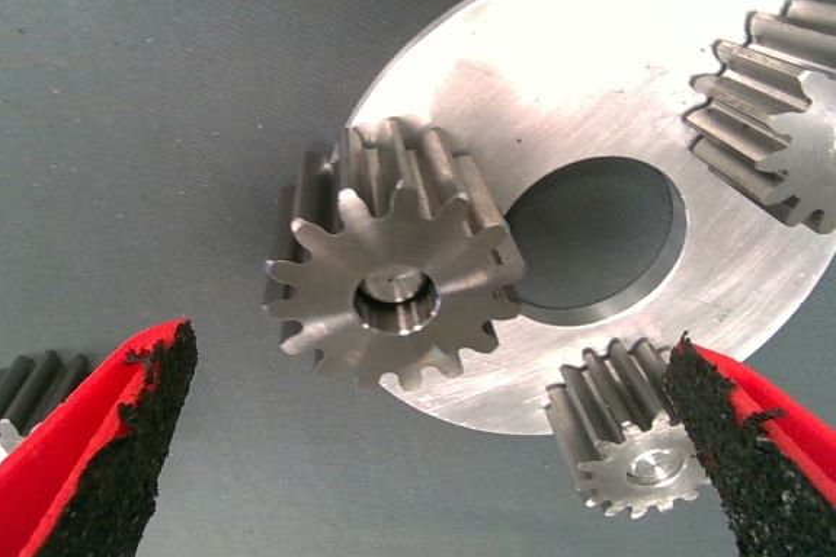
If the picture were mirrored vertically, on which side of the smaller gear at (627, 448) would the larger gear at (394, 263) show up, right or left?
[a] left
[b] right
Answer: a
Scrolling through this picture from its upper end, which of the smaller gear at (627, 448) or the larger gear at (394, 263) do you come across first?
[a] the larger gear
[b] the smaller gear
Answer: a
To shift the view from the larger gear at (394, 263) toward the smaller gear at (627, 448), should the camera pan right or left?
[a] right
[b] left
Answer: a
The round plate at (566, 64) sits toward which compass direction, west or east, if this photo was taken with the camera level and looking north?
[a] west
[b] east
Answer: b
